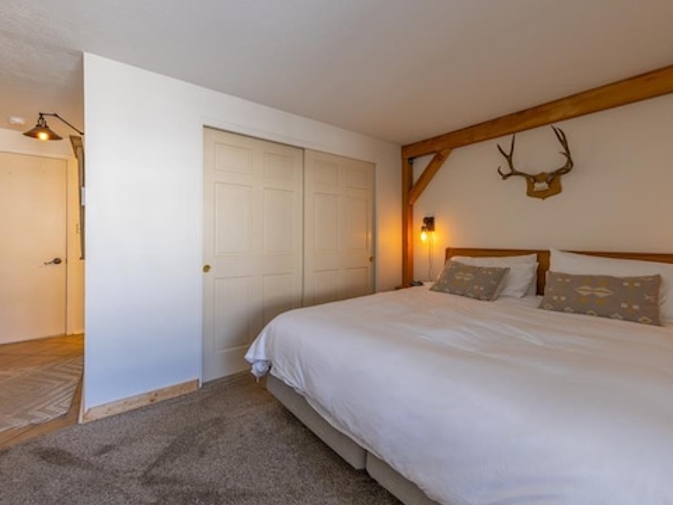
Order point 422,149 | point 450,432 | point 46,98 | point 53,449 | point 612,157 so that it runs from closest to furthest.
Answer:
1. point 450,432
2. point 53,449
3. point 612,157
4. point 46,98
5. point 422,149

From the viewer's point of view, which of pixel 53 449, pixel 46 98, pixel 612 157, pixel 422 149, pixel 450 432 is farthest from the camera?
pixel 422 149

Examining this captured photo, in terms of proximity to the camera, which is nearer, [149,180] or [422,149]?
[149,180]

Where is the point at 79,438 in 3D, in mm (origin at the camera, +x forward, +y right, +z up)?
(2124, -1542, -1133)

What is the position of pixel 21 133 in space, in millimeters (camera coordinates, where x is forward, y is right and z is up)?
(4086, -3491, 1315)

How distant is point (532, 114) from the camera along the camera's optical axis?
2.98m

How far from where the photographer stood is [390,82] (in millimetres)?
2643

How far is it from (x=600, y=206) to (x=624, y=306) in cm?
110

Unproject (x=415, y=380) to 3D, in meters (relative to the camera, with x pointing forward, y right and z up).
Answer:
(1.28, 0.32, -0.51)

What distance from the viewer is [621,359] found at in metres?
1.28

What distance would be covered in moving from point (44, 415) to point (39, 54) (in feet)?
7.96

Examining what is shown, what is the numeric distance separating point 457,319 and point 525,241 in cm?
167

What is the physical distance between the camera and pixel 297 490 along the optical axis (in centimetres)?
160

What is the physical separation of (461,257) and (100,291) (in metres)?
3.17

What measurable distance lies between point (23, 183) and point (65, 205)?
414mm

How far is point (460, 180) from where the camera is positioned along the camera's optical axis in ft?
12.4

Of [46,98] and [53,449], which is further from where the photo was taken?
[46,98]

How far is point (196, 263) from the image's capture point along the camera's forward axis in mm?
2845

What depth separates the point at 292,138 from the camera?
339cm

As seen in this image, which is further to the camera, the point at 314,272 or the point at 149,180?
the point at 314,272

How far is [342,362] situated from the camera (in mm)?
1607

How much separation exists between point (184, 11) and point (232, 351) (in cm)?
252

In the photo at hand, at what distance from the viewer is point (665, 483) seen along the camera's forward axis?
71 cm
